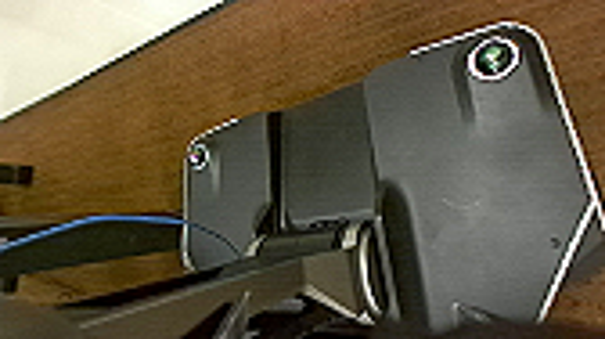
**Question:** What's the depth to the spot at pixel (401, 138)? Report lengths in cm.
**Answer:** 46.1cm

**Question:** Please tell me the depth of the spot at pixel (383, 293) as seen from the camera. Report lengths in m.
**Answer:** 0.394m

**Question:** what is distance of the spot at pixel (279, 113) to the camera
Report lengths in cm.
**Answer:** 63.8cm

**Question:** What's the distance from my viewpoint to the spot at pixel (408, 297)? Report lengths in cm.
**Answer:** 41.8cm

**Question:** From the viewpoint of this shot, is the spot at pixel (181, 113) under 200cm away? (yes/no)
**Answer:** yes

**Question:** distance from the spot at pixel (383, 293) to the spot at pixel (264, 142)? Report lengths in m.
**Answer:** 0.332m

